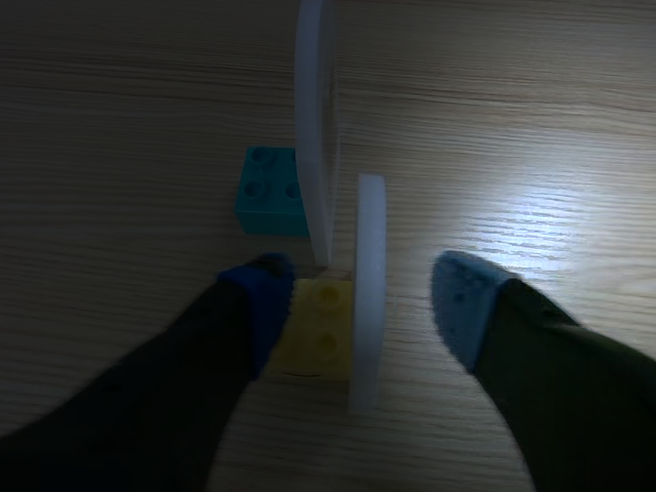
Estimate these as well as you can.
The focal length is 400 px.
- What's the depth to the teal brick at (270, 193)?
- 6.2 inches
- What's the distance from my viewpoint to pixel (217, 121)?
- 7.9 inches
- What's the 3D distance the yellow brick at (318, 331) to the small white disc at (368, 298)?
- 1.7 inches
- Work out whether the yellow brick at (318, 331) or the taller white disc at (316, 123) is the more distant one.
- the yellow brick
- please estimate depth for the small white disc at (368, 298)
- 3.6 inches
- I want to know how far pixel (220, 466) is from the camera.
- 5.4 inches
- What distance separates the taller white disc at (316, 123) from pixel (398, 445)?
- 4.3 inches
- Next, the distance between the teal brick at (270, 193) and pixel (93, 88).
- 5.2 inches
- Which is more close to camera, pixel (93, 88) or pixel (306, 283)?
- pixel (306, 283)
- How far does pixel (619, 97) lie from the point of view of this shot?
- 8.2 inches
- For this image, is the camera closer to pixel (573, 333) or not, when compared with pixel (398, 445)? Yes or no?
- yes
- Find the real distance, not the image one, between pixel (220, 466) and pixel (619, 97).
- 10.0 inches
